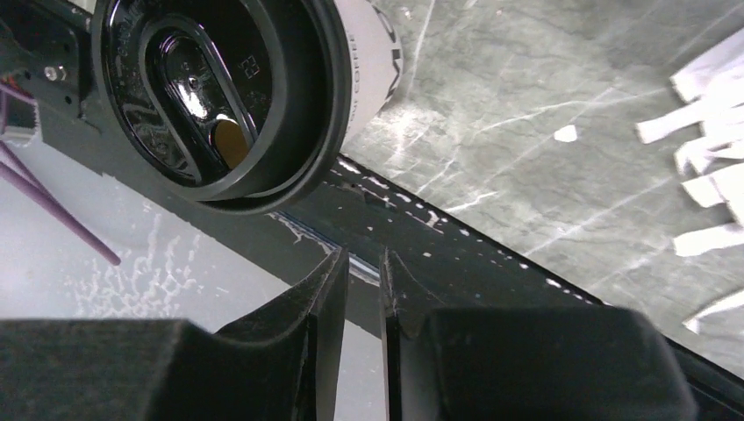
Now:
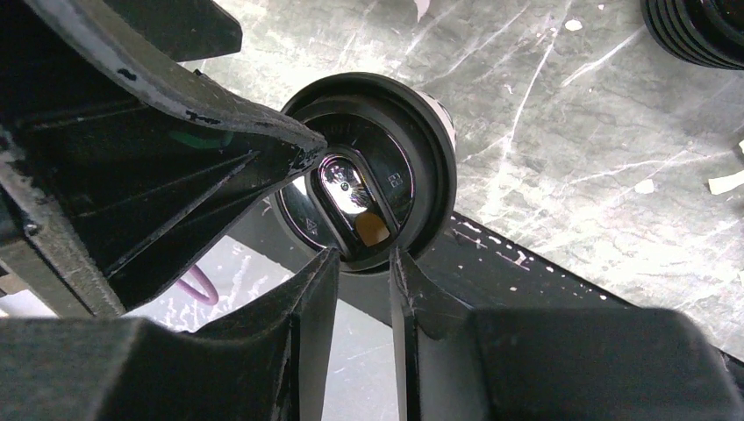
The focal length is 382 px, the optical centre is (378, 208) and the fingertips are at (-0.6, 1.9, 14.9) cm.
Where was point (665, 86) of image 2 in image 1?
[586, 4]
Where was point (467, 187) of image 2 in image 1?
[370, 135]
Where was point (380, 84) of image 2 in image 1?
out of view
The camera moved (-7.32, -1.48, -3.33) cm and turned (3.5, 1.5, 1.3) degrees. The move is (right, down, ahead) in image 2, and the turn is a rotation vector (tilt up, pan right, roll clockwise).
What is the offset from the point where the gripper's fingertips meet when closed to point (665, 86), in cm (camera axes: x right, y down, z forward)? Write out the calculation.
In image 1: (586, 4)
Lens distortion: small
Without the rotation = (586, 4) rotated by (-3.5, -1.5, -1.3) degrees = (563, 31)
Shift in x = 563 − 665 = -102 px
Pixels from centre = 563 − 378 = 185 px
Depth = (focal length × move right − pixels from centre × move ahead) ÷ shift = (382 × (-7.32) − 185 × (-3.33)) ÷ (-102) = (-2796.24 − (-616.05)) ÷ (-102) = -2180.19 ÷ (-102) = 21.4 cm
Right of the camera ≈ 16.3 cm
Down from the camera ≈ -7.0 cm
From the fingertips = (right, down, depth) − fingertips = (16.3, -7.0, 21.4) − (-0.6, 1.9, 14.9) = (16.9, -8.9, 6.5) cm
Between the fingers? no
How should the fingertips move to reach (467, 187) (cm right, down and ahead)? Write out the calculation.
In image 1: (370, 135)
Lens distortion: small
Without the rotation = (370, 135) rotated by (-3.5, -1.5, -1.3) degrees = (359, 159)
Shift in x = 359 − 467 = -108 px
Pixels from centre = 359 − 378 = -19 px
Depth = (focal length × move right − pixels from centre × move ahead) ÷ shift = (382 × (-7.32) − (-19) × (-3.33)) ÷ (-108) = (-2796.24 − 63.27) ÷ (-108) = -2859.51 ÷ (-108) = 26.5 cm
Right of the camera = (x − centre x) × depth ÷ focal length = (467 − 378) × 26.5 ÷ 382 = 6.2 cm
Down from the camera = (y − centre y) × depth ÷ focal length = (187 − 208) × 26.5 ÷ 382 = -1.5 cm
From the fingertips = (right, down, depth) − fingertips = (6.2, -1.5, 26.5) − (-0.6, 1.9, 14.9) = (6.8, -3.4, 11.6) cm
Between the fingers? no
